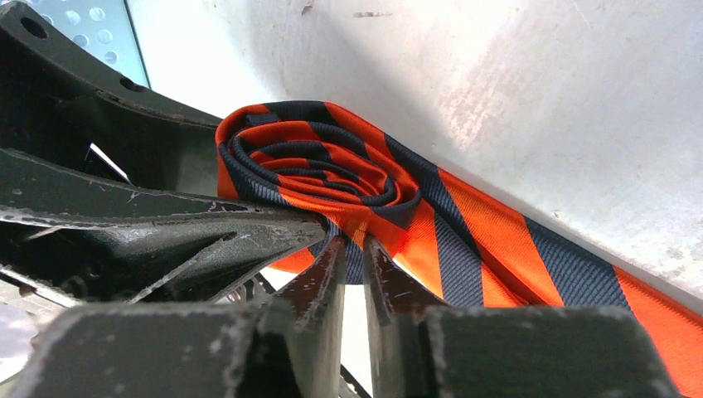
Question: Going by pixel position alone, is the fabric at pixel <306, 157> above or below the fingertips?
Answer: Above.

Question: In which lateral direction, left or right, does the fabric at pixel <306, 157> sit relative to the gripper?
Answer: Left.

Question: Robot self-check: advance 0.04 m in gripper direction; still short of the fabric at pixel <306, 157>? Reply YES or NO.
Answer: NO.

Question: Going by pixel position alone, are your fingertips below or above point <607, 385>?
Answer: Above.

